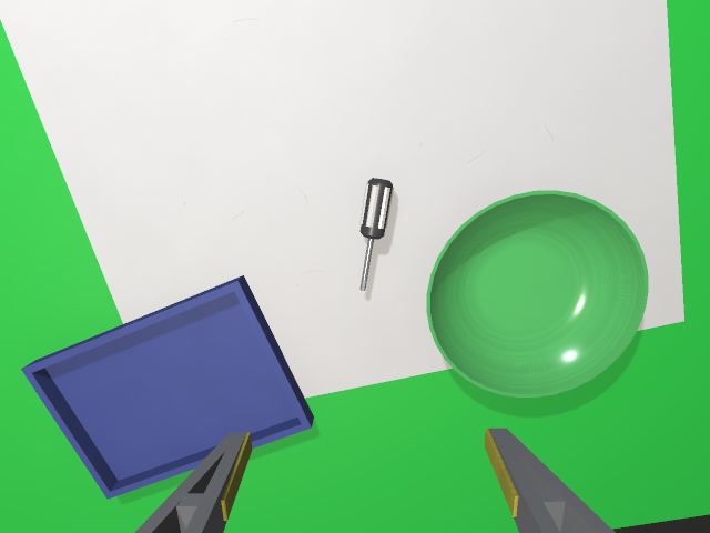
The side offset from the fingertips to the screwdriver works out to 0.9 cm to the right.
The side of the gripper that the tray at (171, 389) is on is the left.
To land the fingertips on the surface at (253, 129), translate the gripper 9.0 cm to the left, 8.3 cm up and 27.3 cm forward.
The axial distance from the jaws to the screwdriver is 24.7 cm.
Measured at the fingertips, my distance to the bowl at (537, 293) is 30.7 cm.
